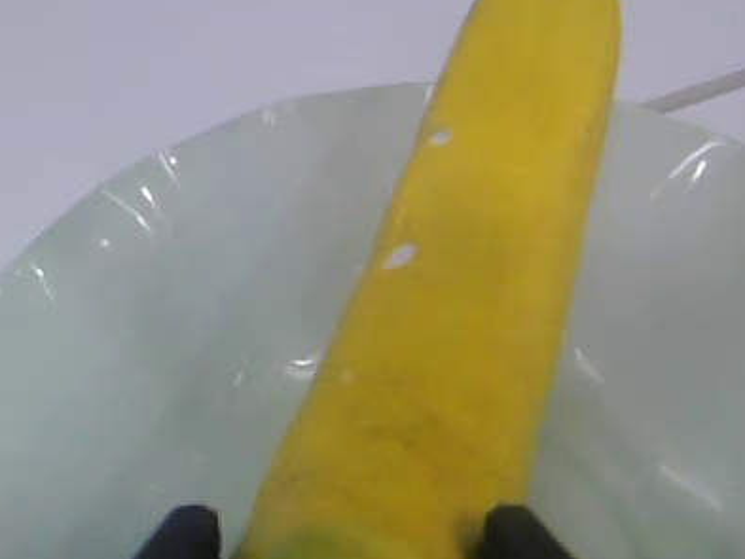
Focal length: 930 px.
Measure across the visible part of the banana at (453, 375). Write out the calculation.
Real size ~ 3.2 cm
Edges: (329, 347), (545, 396)
Size in the image = sqrt((545 - 329)**2 + (396 - 347)**2) = 221 px
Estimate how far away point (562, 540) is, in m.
0.22
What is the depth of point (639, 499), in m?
0.22
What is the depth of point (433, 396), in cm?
12.1
